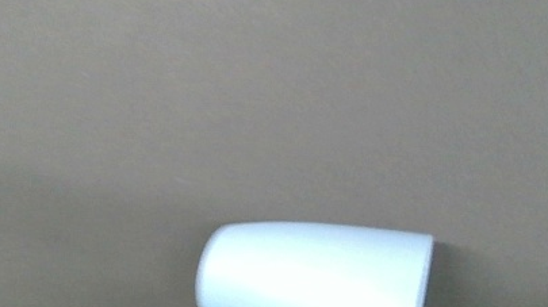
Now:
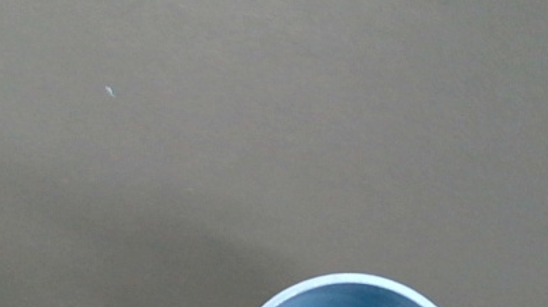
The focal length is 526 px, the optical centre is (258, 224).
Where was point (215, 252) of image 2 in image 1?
[126, 143]
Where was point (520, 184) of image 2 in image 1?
[444, 6]
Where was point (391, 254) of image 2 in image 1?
[314, 112]
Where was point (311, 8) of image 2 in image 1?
out of view
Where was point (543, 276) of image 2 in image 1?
[479, 108]
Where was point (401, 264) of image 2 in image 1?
[326, 121]
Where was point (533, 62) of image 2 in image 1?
out of view
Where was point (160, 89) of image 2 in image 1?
out of view
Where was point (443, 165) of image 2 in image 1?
out of view
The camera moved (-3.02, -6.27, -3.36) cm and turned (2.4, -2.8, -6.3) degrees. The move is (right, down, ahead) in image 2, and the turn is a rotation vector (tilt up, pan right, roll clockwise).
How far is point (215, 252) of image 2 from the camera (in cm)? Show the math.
Match in image 1: (126, 143)
Lens distortion: small
With the camera's turn undone = (126, 143) rotated by (-2.4, 2.8, 6.3) degrees = (162, 154)
Shift in y = 154 - 252 = -98 px
Pixels from centre = 154 - 224 = -70 px
Depth = (focal length * move down - pixels from centre * move ahead) / shift = (526 * (-6.27) - (-70) * (-3.36)) / (-98) = (-3298.02 - 235.2) / (-98) = -3533.22 / (-98) = 36.1 cm
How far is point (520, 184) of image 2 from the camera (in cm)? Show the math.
Match in image 1: (444, 6)
Lens distortion: small
With the camera's turn undone = (444, 6) rotated by (-2.4, 2.8, 6.3) degrees = (492, 50)
Shift in y = 50 - 184 = -134 px
Pixels from centre = 50 - 224 = -174 px
Depth = (focal length * move down - pixels from centre * move ahead) / shift = (526 * (-6.27) - (-174) * (-3.36)) / (-134) = (-3298.02 - 584.64) / (-134) = -3882.66 / (-134) = 29.0 cm
